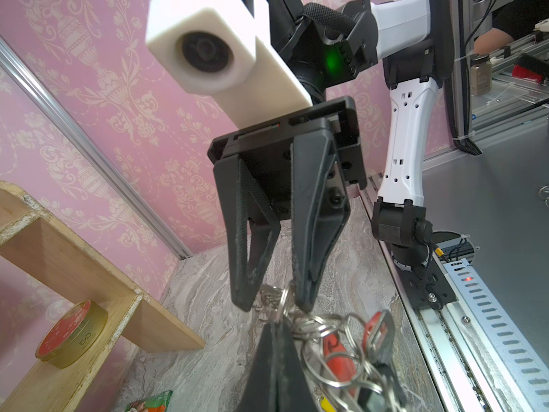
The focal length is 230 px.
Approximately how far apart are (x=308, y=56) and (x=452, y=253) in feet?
1.455

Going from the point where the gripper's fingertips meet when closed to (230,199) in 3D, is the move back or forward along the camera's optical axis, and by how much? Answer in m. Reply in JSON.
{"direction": "forward", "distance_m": 0.037}

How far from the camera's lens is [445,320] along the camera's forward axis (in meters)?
0.376

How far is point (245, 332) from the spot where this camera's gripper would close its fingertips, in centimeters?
50.2

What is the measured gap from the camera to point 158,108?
0.662 metres

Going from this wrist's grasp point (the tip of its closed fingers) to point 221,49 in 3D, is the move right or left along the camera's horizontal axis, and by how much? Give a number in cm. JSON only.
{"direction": "left", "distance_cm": 2.2}

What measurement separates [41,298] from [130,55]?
588 millimetres

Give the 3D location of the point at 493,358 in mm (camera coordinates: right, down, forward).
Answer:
(303, 197, 320)

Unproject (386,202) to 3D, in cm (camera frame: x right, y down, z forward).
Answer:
(19.3, -0.6, 39.8)

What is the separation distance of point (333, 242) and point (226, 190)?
6.9cm

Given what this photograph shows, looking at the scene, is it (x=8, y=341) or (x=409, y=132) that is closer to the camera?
(x=409, y=132)

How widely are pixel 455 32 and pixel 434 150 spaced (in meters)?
0.280

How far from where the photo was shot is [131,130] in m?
0.703

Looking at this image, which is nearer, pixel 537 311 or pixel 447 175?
pixel 537 311

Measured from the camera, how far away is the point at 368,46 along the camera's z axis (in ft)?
0.715

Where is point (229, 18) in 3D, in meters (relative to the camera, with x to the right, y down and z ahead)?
(-0.017, -0.066, 0.085)

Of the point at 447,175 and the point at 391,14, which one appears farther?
the point at 447,175

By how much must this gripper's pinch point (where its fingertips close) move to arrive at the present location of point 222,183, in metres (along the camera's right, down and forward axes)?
(-0.031, -0.062, 0.043)

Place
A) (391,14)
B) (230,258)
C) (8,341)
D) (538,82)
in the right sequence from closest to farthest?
(230,258) < (391,14) < (8,341) < (538,82)

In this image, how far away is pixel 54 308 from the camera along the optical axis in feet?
1.827

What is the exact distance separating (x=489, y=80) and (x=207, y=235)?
1.102 meters

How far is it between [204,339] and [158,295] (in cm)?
34.3

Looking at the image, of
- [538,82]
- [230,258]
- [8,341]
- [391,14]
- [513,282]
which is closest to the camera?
[230,258]

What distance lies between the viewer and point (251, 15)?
0.098 metres

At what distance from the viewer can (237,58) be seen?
9.7 cm

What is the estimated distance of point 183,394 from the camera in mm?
502

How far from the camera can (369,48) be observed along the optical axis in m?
0.219
